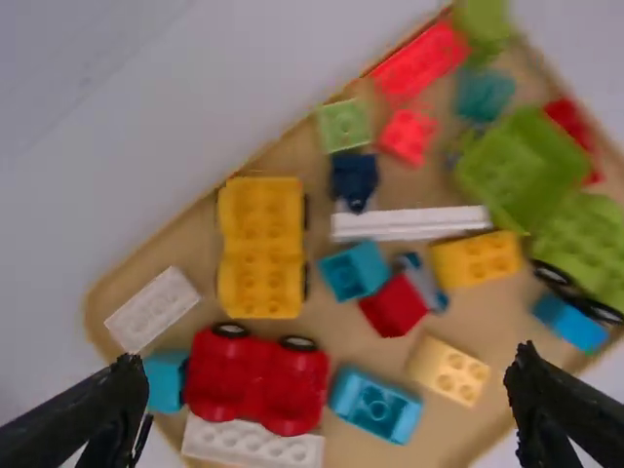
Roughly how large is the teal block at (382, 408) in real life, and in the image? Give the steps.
True size ≈ 6.4 cm
Edge pixels: (332, 385), (416, 424)
Size in pixels = √((416 − 332)² + (424 − 385)²) = 93 px
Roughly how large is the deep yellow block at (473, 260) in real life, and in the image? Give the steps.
True size ≈ 6.2 cm
Edge pixels: (434, 269), (521, 251)
Size in pixels = √((521 − 434)² + (269 − 251)²) = 89 px
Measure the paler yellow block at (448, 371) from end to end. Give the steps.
True size ≈ 5.3 cm
Edge pixels: (413, 353), (482, 389)
Size in pixels = √((482 − 413)² + (389 − 353)²) = 78 px
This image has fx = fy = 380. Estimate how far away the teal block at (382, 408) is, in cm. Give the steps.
Depth = focal length × true size ÷ size in pixels = 380 × 6.4 ÷ 93 = 26.2 cm
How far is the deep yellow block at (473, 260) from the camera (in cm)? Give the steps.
Depth = focal length × true size ÷ size in pixels = 380 × 6.2 ÷ 89 = 26.5 cm
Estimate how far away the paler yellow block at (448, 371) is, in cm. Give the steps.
Depth = focal length × true size ÷ size in pixels = 380 × 5.3 ÷ 78 = 25.8 cm
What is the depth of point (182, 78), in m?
0.291
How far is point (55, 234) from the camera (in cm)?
28.6
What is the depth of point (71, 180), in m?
0.288
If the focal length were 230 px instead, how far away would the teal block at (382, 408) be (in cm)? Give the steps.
Depth = focal length × true size ÷ size in pixels = 230 × 6.4 ÷ 93 = 15.8 cm
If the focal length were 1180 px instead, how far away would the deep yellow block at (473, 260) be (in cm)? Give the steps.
Depth = focal length × true size ÷ size in pixels = 1180 × 6.2 ÷ 89 = 82.2 cm
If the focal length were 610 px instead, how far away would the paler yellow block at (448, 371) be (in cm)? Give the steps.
Depth = focal length × true size ÷ size in pixels = 610 × 5.3 ÷ 78 = 41.4 cm
